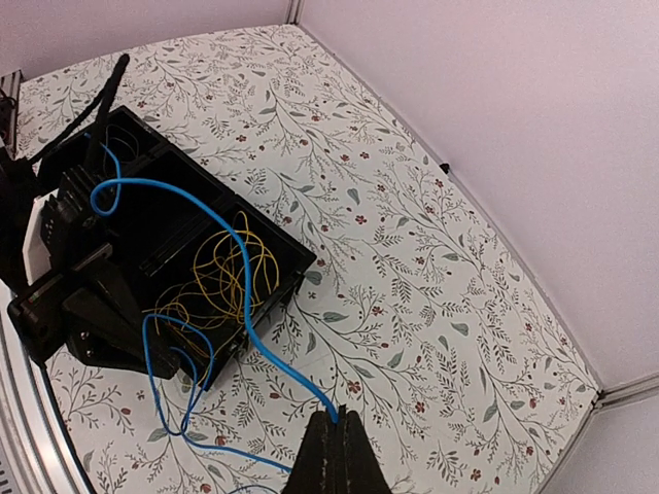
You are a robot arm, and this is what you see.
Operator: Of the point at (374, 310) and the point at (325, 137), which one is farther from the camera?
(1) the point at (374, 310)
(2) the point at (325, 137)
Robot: 2
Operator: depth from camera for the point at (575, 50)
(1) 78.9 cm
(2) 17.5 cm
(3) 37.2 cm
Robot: 3
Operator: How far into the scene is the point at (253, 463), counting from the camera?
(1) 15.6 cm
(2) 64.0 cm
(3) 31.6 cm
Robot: 3
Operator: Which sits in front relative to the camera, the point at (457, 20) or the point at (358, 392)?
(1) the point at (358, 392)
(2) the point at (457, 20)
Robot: 1
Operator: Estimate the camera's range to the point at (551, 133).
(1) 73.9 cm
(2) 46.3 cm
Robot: 2
